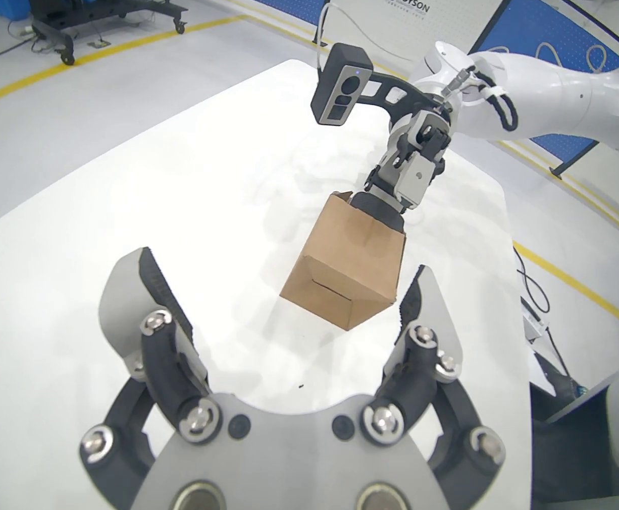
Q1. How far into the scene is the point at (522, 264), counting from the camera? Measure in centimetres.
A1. 148.9 cm.

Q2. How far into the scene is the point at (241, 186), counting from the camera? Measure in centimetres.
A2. 30.3 cm.

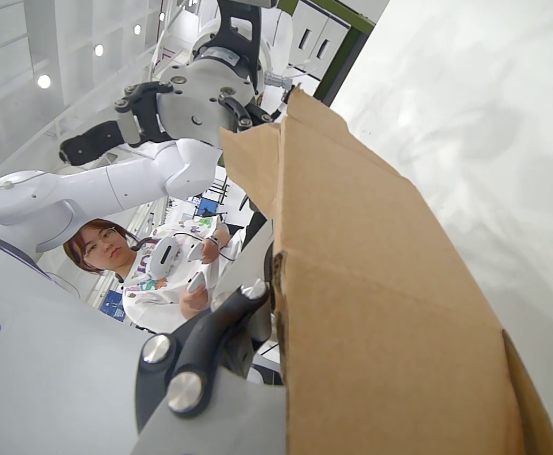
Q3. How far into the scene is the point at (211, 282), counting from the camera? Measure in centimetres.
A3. 89.2 cm.

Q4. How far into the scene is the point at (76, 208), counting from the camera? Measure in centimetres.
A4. 47.9 cm.

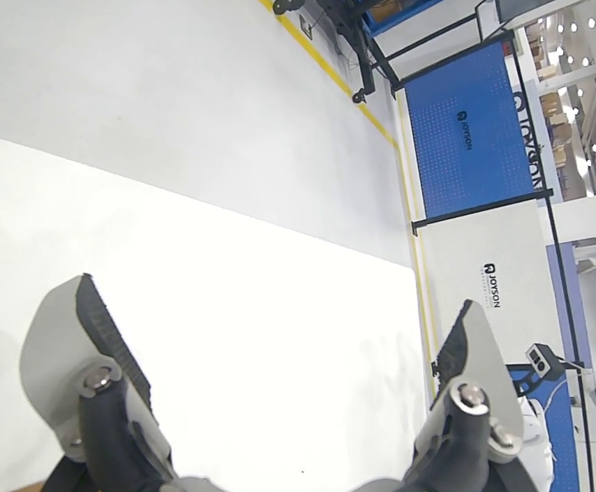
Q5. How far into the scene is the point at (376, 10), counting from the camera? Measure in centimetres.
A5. 280.8 cm.

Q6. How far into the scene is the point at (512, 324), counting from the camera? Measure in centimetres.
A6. 282.4 cm.

